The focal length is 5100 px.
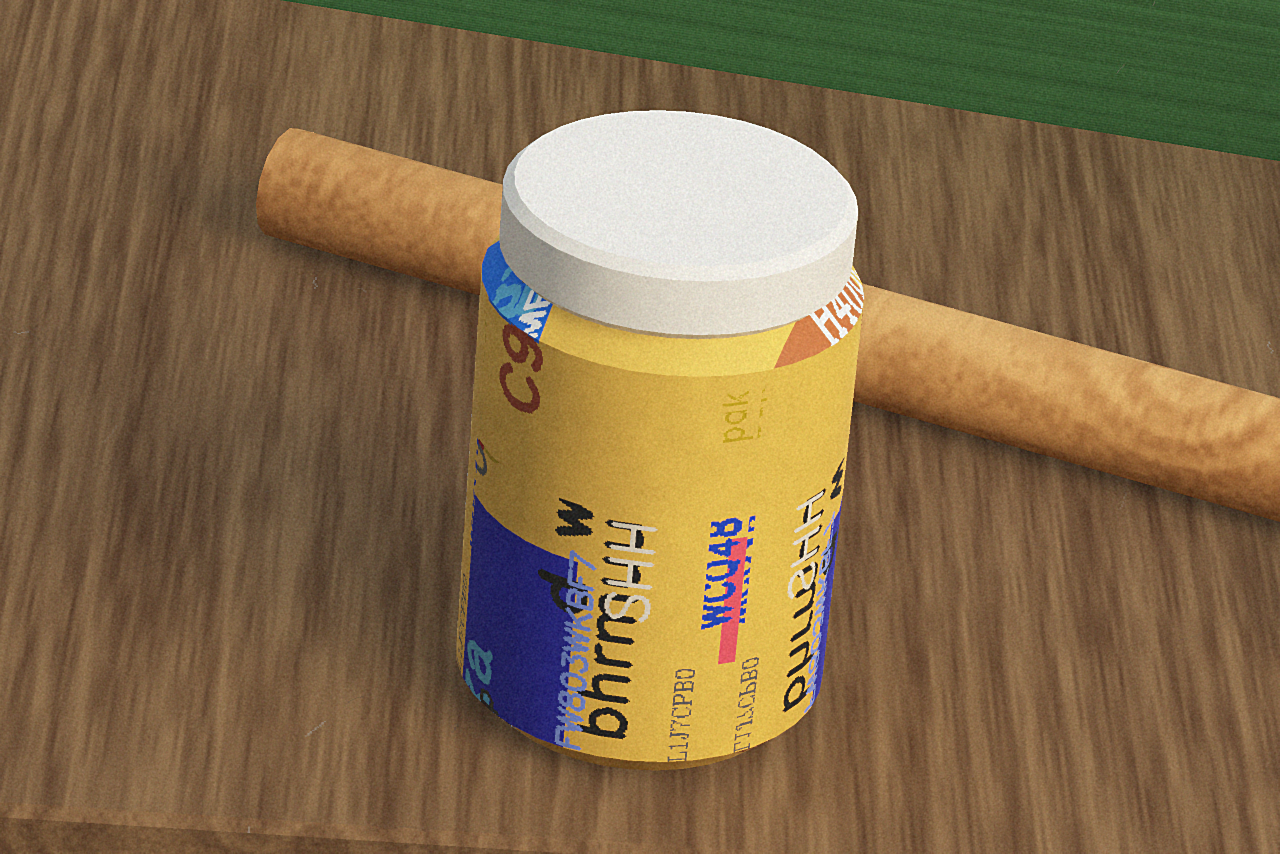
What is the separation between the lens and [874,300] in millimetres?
1084

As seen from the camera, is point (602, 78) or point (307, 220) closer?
point (307, 220)

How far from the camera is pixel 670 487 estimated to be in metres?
0.93

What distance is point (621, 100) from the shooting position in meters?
1.22

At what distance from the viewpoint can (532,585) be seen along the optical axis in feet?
3.12

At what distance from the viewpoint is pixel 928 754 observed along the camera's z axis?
3.216 ft

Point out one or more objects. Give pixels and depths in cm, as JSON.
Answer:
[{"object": "jar", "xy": [659, 438], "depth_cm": 92.5}]

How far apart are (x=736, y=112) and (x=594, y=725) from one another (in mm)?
289

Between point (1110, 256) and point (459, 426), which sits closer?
point (459, 426)

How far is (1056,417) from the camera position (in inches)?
41.97

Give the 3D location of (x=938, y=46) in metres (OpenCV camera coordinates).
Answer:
(0.071, -0.091, 1.217)

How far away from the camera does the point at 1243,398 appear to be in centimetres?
105.9

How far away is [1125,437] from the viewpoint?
1.06m

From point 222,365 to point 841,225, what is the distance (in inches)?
8.04

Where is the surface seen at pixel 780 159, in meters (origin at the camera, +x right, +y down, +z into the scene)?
(0.026, -0.050, 0.952)

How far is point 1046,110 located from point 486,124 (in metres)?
0.14

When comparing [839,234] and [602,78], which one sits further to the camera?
[602,78]

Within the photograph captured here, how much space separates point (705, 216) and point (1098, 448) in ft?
0.54
